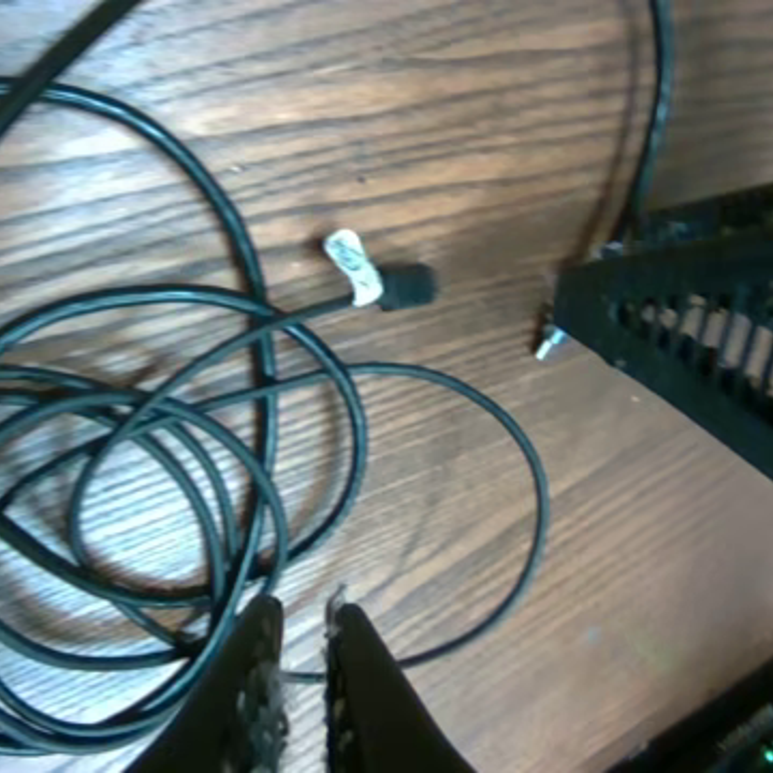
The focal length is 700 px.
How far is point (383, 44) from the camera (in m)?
0.185
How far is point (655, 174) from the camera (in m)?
0.245
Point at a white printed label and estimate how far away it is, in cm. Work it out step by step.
Pixel: (344, 248)
Opposite edges: (335, 232), (374, 301)
Span in the image = √((374 − 335)² + (301 − 232)²) = 79 px
True span ≈ 2.1 cm
Distance from the camera = focal length × true span / span in the image = 700 × 2.1 / 79 = 18.6 cm
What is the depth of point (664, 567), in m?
0.331
